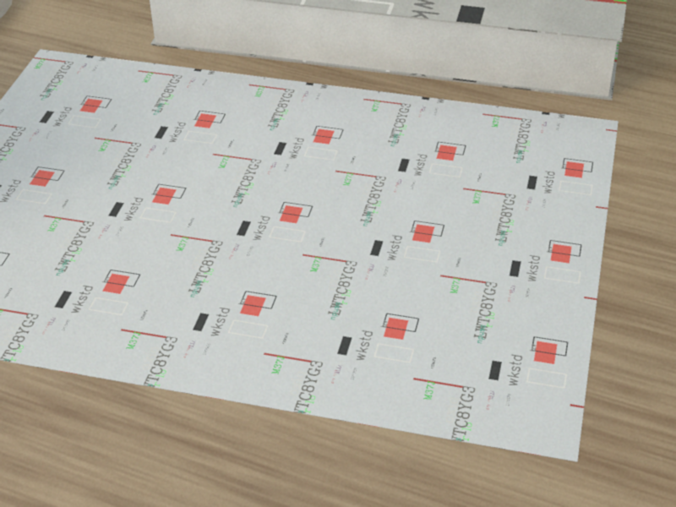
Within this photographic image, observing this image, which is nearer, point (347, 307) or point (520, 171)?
point (347, 307)

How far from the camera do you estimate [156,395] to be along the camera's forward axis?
457 mm

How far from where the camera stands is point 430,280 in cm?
50.1

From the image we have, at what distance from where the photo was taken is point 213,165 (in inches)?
22.09

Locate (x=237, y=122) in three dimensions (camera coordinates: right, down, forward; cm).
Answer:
(-4.8, -6.3, 58.6)

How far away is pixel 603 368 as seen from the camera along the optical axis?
464 mm

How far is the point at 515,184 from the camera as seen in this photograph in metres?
0.547

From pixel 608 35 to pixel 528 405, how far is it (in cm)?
21.1

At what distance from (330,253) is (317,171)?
0.184 ft

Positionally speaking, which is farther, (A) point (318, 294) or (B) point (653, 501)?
(A) point (318, 294)

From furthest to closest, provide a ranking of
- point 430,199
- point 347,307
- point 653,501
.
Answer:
point 430,199 → point 347,307 → point 653,501

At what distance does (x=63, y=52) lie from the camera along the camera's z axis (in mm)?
634

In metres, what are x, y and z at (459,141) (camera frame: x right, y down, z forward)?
(0.057, -0.052, 0.572)

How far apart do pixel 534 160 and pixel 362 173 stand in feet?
0.260

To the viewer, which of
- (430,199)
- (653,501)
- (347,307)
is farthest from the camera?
(430,199)

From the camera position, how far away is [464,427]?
0.443m

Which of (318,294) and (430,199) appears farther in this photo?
(430,199)

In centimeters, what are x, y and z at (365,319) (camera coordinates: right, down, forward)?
(1.1, 2.6, 48.5)

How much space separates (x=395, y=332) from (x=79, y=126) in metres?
0.203

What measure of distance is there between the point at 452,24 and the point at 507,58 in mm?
32

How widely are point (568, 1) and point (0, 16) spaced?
0.302 meters

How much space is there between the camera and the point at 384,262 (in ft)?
1.673

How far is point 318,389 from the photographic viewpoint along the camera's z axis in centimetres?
45.8
